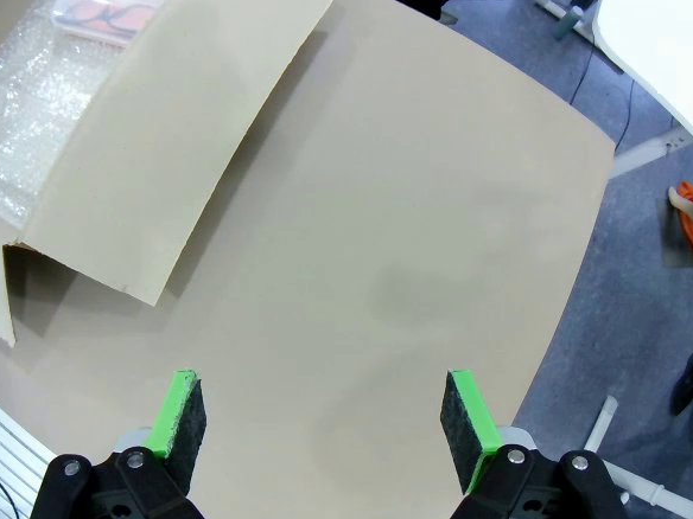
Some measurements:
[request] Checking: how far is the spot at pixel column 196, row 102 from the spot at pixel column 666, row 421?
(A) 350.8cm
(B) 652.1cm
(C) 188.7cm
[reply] C
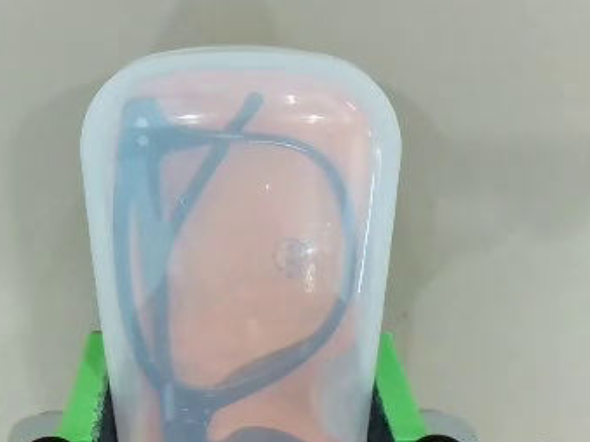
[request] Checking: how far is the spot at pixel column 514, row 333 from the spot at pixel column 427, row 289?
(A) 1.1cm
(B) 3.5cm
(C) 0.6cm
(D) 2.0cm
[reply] B
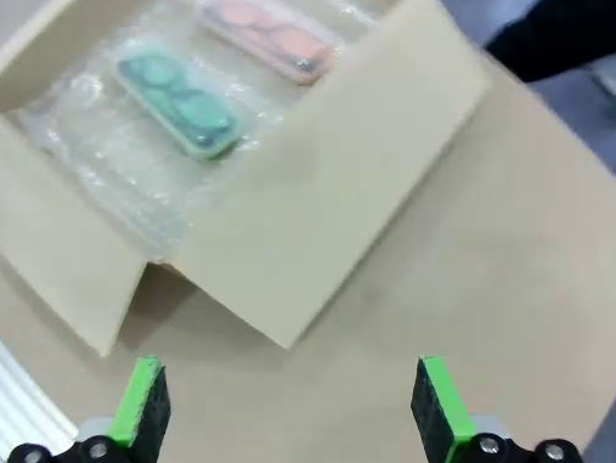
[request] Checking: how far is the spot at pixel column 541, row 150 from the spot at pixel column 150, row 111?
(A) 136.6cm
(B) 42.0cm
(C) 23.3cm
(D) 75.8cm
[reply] B
